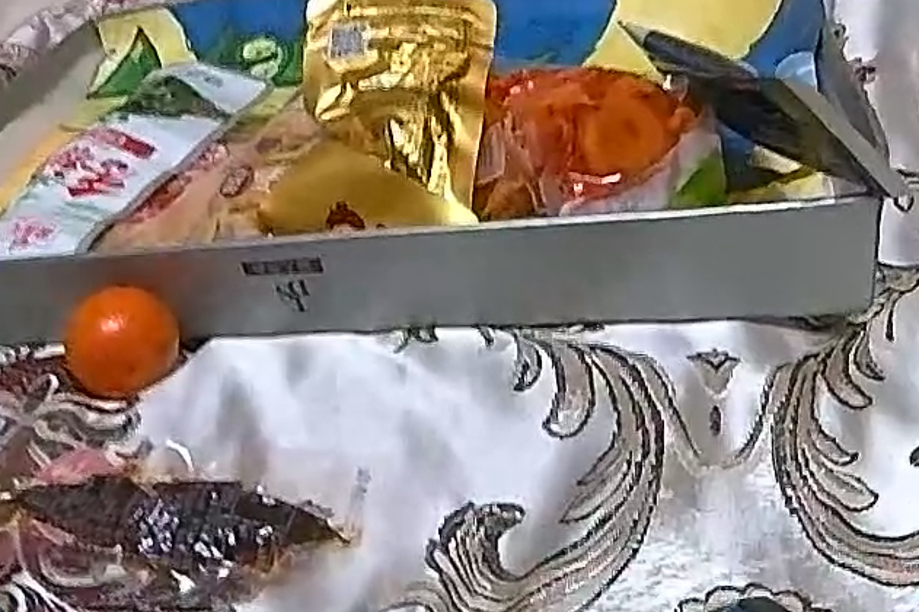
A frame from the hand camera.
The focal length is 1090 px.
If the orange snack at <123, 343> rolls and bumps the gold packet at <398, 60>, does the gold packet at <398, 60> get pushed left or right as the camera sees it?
Right.
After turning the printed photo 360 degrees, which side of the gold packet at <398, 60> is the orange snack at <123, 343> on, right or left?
Left.
